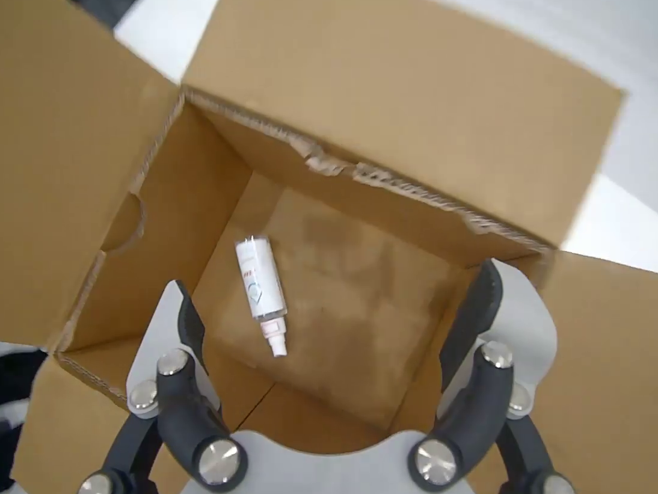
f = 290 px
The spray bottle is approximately 3.8 cm in width.
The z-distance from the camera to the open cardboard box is 20.5 cm.
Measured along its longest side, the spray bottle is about 13.7 cm.
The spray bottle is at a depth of 31.5 cm.
